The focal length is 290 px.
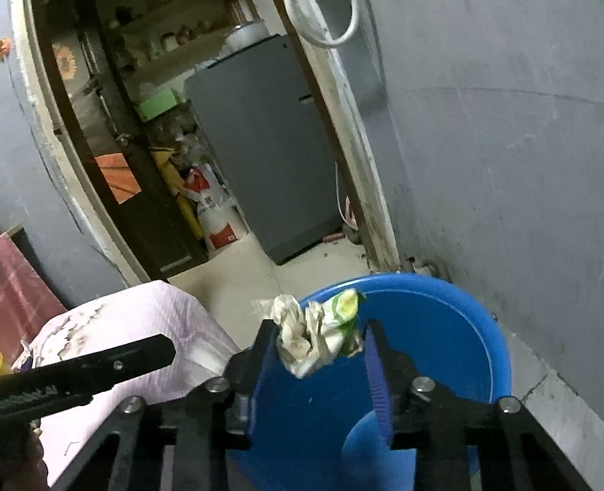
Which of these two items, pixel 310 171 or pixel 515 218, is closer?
pixel 515 218

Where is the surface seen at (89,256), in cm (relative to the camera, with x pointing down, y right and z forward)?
(2.4, -58.8, 65.1)

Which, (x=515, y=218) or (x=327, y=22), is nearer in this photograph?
(x=515, y=218)

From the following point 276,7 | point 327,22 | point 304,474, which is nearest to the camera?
point 304,474

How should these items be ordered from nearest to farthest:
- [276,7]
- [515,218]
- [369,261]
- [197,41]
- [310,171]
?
[515,218] → [276,7] → [369,261] → [310,171] → [197,41]

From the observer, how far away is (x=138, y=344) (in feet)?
0.430

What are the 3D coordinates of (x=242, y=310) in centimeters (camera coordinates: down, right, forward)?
(25.6, -23.7, 112.9)

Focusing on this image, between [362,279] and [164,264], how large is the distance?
152.4cm

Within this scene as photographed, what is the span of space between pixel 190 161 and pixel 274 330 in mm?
1647

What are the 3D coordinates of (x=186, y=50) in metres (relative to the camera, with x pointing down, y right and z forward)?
(-1.286, -0.775, 1.514)

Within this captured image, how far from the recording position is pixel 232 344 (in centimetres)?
39.1

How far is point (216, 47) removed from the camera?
1.568 m

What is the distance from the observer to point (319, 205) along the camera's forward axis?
1198 mm

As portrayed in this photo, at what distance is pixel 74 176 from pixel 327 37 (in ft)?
2.388

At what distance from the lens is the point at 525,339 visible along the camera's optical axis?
531 millimetres

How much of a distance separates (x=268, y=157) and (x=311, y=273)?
1.563ft

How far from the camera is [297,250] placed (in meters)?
1.268

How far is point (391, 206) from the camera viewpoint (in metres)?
0.842

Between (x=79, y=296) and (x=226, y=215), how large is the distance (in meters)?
1.029

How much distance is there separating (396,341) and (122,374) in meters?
0.321

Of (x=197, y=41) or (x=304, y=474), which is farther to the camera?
(x=197, y=41)

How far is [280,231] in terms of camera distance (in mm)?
1203

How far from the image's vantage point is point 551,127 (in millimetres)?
282
